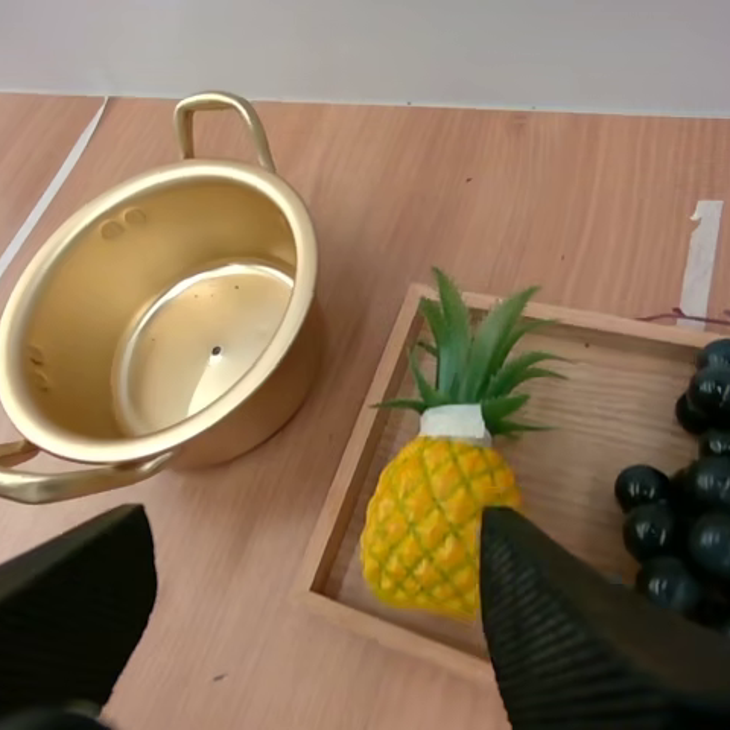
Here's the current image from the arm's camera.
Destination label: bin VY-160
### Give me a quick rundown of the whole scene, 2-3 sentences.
A gold-coloured two-handled pot sits on a wood-grain tabletop, tilted in view and with nothing in it. To its right is a shallow wooden tray holding a pineapple and a bunch of dark, grape-like balls. Black gripper fingers show at the bottom of the frame.

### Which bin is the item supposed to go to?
It should go to bin VY-160.

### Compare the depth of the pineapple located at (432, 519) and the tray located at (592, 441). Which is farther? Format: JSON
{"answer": "tray"}

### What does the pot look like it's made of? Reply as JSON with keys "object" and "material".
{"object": "pot", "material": "metal"}

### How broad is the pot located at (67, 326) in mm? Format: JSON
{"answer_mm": 172}

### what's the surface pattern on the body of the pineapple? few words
Criss-cross diamond pattern

